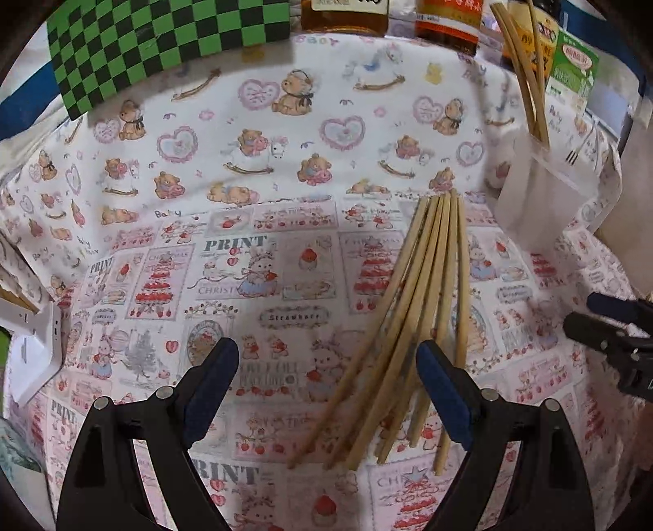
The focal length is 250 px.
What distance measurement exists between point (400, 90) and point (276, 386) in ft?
0.72

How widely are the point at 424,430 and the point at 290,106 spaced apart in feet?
0.74

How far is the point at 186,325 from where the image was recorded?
0.491 ft

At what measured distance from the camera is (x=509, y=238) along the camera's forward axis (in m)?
0.20

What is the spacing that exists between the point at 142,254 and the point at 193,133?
0.394 ft

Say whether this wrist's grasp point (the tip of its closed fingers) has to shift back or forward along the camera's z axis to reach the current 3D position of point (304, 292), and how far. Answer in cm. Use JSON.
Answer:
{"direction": "forward", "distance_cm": 3.5}

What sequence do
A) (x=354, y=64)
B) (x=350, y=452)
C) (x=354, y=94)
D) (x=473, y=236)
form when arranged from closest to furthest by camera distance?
(x=350, y=452), (x=354, y=64), (x=354, y=94), (x=473, y=236)

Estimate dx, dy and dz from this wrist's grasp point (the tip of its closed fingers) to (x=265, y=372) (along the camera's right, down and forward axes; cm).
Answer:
(-3.4, 2.3, 0.3)

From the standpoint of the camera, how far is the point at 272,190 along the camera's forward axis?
0.702 ft

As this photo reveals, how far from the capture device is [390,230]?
0.655ft

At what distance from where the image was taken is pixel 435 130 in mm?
176

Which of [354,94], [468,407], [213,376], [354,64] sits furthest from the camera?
[354,94]

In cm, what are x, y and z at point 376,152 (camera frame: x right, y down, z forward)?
(4.4, -10.2, 19.4)

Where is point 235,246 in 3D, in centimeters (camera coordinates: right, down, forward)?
(-7.1, -2.1, 19.0)

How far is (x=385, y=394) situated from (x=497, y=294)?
118mm

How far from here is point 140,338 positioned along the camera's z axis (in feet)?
0.47

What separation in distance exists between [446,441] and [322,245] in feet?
0.52

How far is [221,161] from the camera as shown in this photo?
0.18 m

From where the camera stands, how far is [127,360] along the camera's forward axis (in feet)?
0.43

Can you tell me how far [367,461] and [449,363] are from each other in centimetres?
6.9

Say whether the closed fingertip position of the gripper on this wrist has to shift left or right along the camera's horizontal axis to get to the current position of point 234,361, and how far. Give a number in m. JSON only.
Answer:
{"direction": "left", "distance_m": 0.040}

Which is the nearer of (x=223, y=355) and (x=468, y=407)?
(x=468, y=407)

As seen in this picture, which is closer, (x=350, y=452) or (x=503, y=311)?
(x=350, y=452)

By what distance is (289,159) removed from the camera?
0.19 meters

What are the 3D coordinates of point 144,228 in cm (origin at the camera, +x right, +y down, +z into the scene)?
(-18.7, -4.5, 20.9)

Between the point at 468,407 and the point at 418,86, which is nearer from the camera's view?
the point at 468,407

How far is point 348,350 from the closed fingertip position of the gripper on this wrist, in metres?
0.02
